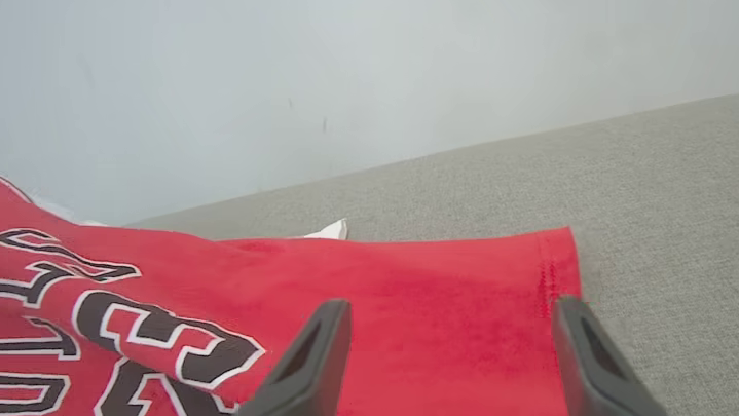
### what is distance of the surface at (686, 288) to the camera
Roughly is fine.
21 centimeters.

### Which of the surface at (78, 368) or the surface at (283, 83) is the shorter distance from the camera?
The surface at (78, 368).

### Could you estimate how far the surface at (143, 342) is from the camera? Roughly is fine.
23 centimeters.

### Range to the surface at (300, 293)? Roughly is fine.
27 centimeters.

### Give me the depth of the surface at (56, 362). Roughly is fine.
26 centimeters.

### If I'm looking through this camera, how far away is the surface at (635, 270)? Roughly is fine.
23 centimeters.

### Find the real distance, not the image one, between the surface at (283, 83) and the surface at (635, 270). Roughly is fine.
54 centimeters.

